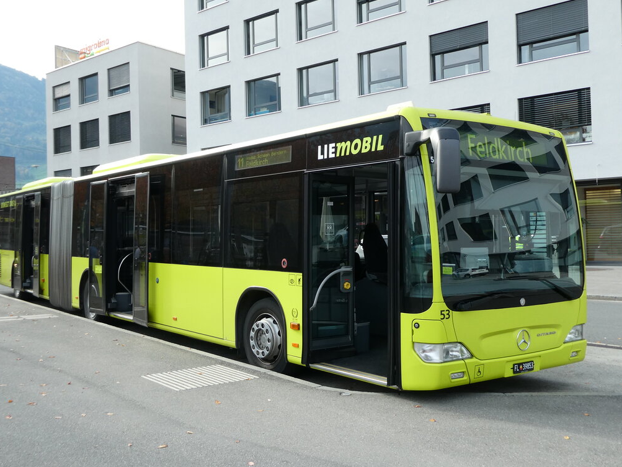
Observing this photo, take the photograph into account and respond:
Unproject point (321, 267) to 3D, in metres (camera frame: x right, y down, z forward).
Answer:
(0.11, 0.37, 6.81)

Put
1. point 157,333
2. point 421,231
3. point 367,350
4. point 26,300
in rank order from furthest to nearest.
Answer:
point 26,300
point 157,333
point 367,350
point 421,231

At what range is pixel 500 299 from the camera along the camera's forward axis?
19.0ft

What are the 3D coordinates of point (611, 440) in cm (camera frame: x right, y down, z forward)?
(228, 157, 483)

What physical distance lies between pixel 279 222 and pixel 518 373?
298 centimetres

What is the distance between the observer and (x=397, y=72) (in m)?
26.8

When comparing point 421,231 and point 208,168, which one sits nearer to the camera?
point 421,231

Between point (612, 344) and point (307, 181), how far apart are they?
5135 mm

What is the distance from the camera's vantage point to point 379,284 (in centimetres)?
732

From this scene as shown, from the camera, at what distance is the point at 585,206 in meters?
23.9

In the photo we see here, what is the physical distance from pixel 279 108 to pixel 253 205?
2427 cm

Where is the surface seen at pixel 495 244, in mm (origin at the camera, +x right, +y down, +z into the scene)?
(1700, 100, 5836)

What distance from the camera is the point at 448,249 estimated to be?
559 cm

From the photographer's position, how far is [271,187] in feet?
24.2

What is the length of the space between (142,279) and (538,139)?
632 cm

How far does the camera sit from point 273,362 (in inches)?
289

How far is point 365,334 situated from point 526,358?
6.31ft

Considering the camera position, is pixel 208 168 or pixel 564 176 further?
pixel 208 168

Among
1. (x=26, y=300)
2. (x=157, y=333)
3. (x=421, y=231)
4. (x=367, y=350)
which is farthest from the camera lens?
(x=26, y=300)

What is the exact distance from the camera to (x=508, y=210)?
5.98 m

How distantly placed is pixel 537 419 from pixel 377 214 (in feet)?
8.28

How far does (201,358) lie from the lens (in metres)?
8.16

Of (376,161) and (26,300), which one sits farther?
(26,300)
